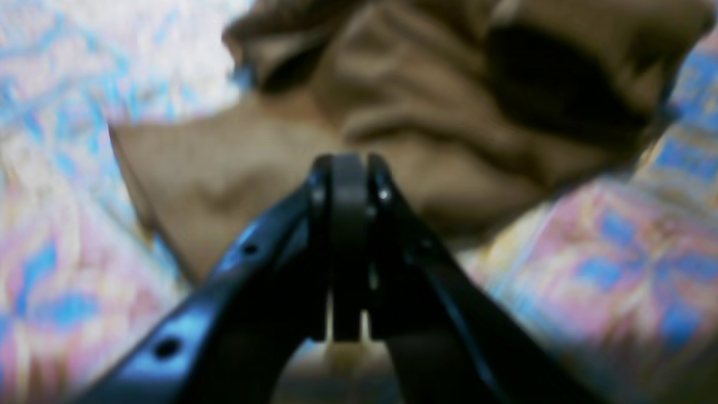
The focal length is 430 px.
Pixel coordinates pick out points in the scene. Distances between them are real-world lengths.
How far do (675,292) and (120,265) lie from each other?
0.739ft

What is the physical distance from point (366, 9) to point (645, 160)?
0.555 feet

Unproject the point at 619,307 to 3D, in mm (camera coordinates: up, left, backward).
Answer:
(-42, -102, -170)

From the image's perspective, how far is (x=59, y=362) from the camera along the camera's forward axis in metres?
0.148

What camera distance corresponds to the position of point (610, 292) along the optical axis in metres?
0.174

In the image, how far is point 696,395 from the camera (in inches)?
6.72

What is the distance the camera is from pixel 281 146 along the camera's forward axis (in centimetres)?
22.5

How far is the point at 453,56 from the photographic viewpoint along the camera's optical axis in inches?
8.72

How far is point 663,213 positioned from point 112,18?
0.408 meters

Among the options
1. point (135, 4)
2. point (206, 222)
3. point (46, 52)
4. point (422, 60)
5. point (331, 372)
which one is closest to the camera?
point (331, 372)

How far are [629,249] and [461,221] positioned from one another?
7.4cm

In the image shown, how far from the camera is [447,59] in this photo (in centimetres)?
22.3

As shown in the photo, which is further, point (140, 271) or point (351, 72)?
point (351, 72)

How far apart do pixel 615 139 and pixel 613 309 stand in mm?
97

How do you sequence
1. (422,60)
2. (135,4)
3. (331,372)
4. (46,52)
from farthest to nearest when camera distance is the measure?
1. (135,4)
2. (46,52)
3. (422,60)
4. (331,372)

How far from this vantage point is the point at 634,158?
0.232 metres

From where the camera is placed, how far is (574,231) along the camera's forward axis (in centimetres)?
19.6

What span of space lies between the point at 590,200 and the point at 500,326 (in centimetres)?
17.0

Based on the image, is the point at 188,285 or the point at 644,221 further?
the point at 644,221

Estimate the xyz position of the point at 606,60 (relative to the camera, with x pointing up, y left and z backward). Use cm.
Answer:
(6.5, -11.3, -20.1)

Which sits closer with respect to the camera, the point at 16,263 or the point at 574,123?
the point at 16,263

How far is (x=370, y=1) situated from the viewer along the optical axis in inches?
9.37

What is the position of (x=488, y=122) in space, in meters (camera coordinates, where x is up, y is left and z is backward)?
(0.038, -0.062, -0.211)
